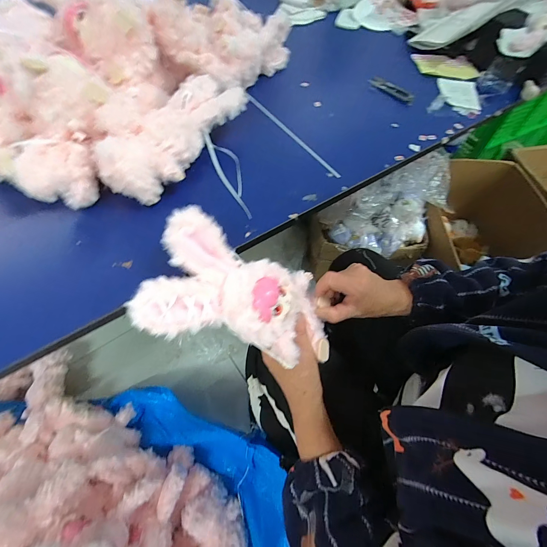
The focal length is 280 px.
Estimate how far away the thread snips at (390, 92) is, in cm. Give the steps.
Opposite edges: (370, 79), (411, 102)
Physical size ≈ 9.0 cm
Size in pixels = √((411 - 370)² + (102 - 79)²) = 47 px
Depth = focal length · physical size / size in pixels = 280 · 9.0 / 47 = 53.6 cm
